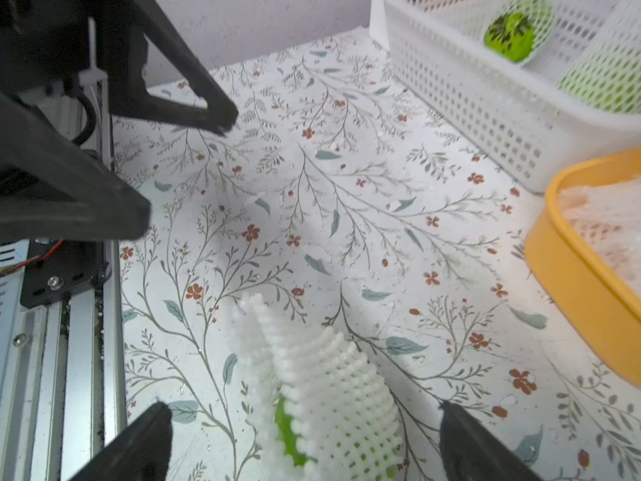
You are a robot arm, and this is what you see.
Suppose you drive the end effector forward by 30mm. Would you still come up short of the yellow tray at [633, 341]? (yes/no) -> Yes
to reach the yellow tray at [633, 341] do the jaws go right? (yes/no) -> Yes
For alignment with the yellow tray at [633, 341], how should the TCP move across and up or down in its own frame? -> Right: 203mm; down: 40mm
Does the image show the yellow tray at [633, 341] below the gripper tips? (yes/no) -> No
